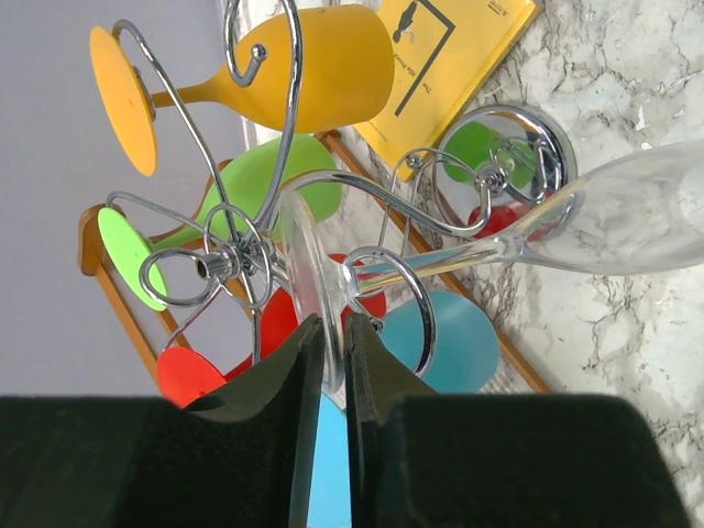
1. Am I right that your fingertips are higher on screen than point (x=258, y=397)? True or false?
True.
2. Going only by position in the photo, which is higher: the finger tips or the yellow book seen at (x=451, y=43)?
The yellow book seen at (x=451, y=43).
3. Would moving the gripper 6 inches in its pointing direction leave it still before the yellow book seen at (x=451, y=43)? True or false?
True.
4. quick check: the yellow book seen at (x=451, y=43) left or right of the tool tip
right
